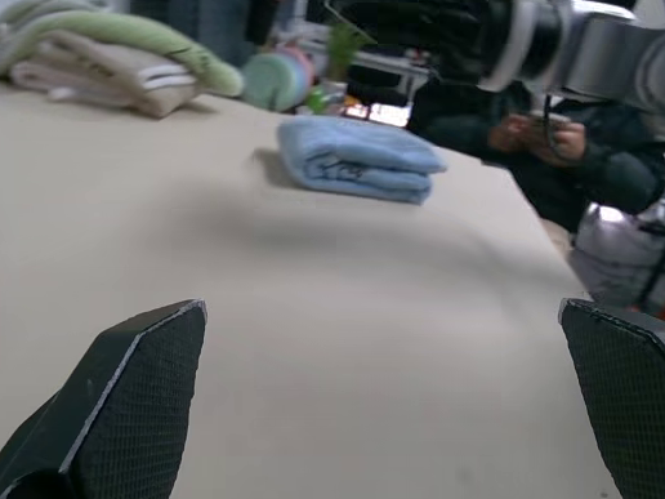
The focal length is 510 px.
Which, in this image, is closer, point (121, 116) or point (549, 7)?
point (549, 7)

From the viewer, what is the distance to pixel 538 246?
447 mm

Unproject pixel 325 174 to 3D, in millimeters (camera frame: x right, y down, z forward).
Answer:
(-7, -69, 472)

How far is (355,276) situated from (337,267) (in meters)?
0.01

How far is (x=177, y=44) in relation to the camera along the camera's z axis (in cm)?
62.2

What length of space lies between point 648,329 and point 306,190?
392 millimetres

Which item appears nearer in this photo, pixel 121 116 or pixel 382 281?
pixel 382 281

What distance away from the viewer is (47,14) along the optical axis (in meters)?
0.57

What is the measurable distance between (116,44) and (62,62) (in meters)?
0.06

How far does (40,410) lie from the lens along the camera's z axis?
65 millimetres

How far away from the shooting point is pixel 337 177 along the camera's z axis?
0.47m

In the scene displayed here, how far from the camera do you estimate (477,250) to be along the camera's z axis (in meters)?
0.41

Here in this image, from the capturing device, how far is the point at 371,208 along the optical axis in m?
0.45

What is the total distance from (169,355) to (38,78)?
0.62 meters

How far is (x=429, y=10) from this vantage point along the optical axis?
30.3 cm

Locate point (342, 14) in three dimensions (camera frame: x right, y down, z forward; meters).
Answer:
(0.006, -0.139, 0.305)

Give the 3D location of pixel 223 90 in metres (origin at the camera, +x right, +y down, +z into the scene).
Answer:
(-0.139, -0.202, 0.654)

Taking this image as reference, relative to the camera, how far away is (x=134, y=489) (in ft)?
0.22

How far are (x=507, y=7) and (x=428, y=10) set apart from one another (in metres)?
0.05

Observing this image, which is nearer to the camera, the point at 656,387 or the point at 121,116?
the point at 656,387

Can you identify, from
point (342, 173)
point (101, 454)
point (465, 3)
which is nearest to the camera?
point (101, 454)

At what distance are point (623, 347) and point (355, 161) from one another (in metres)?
0.41

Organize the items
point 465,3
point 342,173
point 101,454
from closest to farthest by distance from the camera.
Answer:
point 101,454
point 465,3
point 342,173
